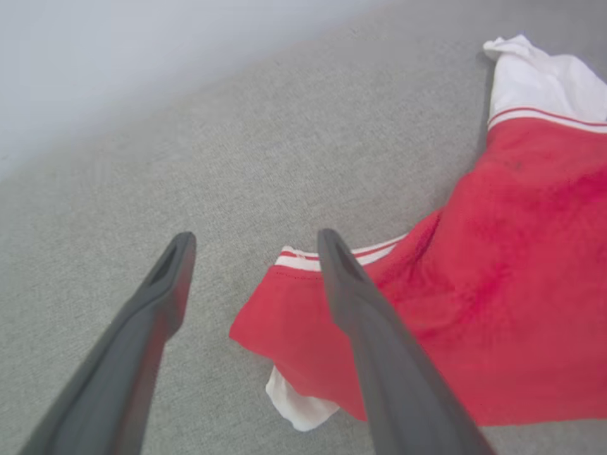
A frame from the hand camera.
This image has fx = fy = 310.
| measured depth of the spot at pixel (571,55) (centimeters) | 29.9 |
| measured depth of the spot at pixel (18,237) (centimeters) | 25.5 |
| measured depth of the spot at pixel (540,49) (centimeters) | 30.4 |
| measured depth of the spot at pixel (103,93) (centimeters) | 42.6 |
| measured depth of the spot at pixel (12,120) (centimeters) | 39.1 |
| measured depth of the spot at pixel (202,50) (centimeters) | 44.4 |
